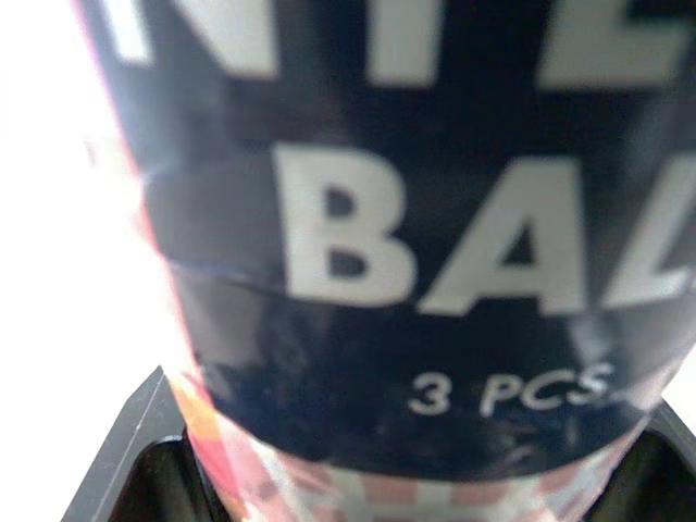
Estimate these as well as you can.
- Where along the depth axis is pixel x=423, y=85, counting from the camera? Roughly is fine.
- 0.03 m
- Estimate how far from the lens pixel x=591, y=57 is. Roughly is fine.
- 0.03 m
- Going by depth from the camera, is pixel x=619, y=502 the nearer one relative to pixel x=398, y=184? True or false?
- False
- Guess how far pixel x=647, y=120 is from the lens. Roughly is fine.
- 0.03 m
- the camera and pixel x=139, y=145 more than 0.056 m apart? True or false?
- False
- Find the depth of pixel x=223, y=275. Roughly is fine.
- 0.05 m
